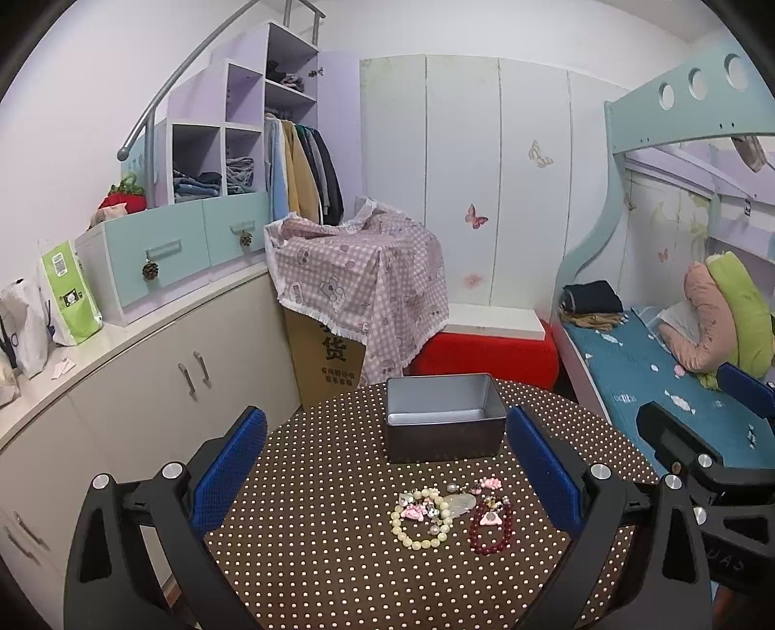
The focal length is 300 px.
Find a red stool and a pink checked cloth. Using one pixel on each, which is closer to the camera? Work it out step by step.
Red stool: at (485, 354), depth ≈ 141.3 cm
Pink checked cloth: at (364, 276), depth ≈ 94.8 cm
Compare the depths: 94.8 < 141.3
Closer to the camera: pink checked cloth
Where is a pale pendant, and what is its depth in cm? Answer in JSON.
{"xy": [458, 504], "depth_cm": 27.2}
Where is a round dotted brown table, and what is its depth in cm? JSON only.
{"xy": [315, 533], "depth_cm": 24.8}
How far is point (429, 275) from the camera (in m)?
1.370
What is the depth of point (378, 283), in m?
0.950
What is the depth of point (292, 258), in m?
1.032
